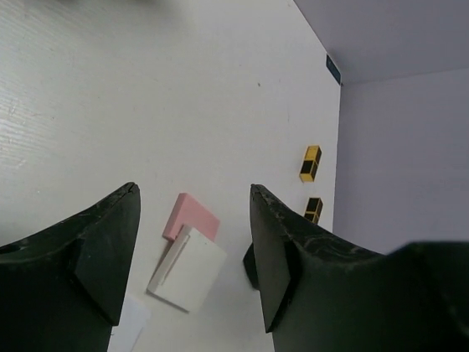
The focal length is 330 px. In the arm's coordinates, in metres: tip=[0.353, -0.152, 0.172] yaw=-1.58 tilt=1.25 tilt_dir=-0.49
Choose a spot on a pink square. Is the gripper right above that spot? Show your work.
Pink square: pixel (188, 213)
Going straight down, the gripper lands at: (29, 191)
Gap right in the image ≈ 0.168 m
Gap up in the image ≈ -0.023 m
Image right, in the arm's axes = (cos(yaw), sin(yaw)) = (cos(-1.58), sin(-1.58)) = (-0.009, -1.000)
Image up, in the arm's axes = (-sin(yaw), cos(yaw)) = (1.000, -0.009)
Move = gap right × image right + gap up × image up = 0.168 × (-0.009, -1.000) + (-0.023) × (1.000, -0.009) = (-0.025, -0.168) m
Target = tip + move = (0.353, -0.152) + (-0.025, -0.168) = (0.328, -0.320) m
Distance to move = √((-0.025)² + (-0.168)²) = 0.170 m
Lined up (within 0.02 m)? 0.170 ≥ 0.02, so no
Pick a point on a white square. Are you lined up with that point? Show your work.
White square: pixel (184, 276)
Going straight down, the gripper lands at: (29, 191)
Gap right in the image ≈ 0.156 m
Gap up in the image ≈ -0.090 m
Image right, in the arm's axes = (cos(yaw), sin(yaw)) = (cos(-1.58), sin(-1.58)) = (-0.009, -1.000)
Image up, in the arm's axes = (-sin(yaw), cos(yaw)) = (1.000, -0.009)
Move = gap right × image right + gap up × image up = 0.156 × (-0.009, -1.000) + (-0.090) × (1.000, -0.009) = (-0.091, -0.155) m
Target = tip + move = (0.353, -0.152) + (-0.091, -0.155) = (0.262, -0.307) m
Distance to move = √((-0.091)² + (-0.155)²) = 0.180 m
Lined up (within 0.02 m)? 0.180 ≥ 0.02, so no
